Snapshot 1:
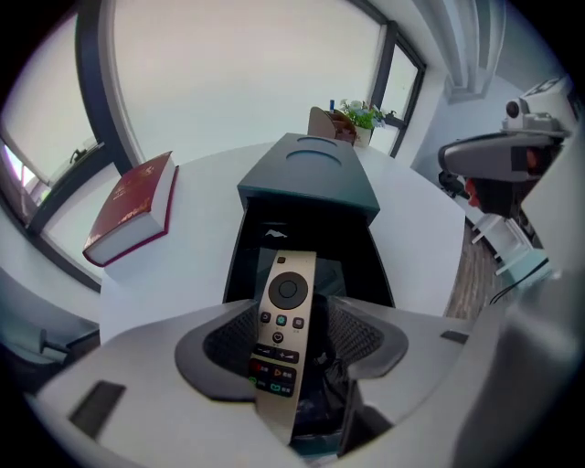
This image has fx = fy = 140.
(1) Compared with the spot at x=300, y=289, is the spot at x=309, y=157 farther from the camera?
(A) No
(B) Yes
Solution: (B)
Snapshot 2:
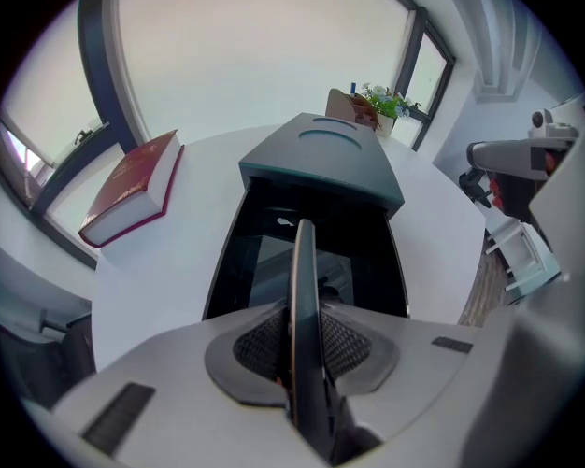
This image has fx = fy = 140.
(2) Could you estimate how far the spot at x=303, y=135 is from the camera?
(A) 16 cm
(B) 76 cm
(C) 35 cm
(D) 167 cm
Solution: (A)
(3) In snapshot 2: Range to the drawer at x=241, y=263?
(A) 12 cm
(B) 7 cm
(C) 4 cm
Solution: (A)
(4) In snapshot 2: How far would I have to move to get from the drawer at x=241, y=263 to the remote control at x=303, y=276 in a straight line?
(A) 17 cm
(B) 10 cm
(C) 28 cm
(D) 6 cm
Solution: (D)
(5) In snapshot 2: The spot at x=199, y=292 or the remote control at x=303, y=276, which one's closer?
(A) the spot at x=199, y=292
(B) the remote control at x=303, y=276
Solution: (B)
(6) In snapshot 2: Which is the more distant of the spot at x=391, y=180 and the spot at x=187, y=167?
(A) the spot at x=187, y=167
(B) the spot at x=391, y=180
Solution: (A)
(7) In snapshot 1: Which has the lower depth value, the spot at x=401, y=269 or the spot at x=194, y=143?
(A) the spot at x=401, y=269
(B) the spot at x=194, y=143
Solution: (A)
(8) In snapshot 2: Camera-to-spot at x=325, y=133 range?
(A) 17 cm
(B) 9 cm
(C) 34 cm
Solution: (A)
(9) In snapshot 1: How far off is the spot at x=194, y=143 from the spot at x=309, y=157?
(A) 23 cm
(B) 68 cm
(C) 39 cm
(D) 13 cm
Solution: (B)
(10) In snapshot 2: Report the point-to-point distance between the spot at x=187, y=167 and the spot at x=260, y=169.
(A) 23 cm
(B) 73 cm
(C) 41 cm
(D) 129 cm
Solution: (A)
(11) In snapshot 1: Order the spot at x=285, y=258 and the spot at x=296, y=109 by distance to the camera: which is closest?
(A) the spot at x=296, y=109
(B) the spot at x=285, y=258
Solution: (B)
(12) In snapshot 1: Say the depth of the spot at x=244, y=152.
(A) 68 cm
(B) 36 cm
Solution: (B)
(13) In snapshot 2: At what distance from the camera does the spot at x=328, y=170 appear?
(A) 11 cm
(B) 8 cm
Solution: (A)
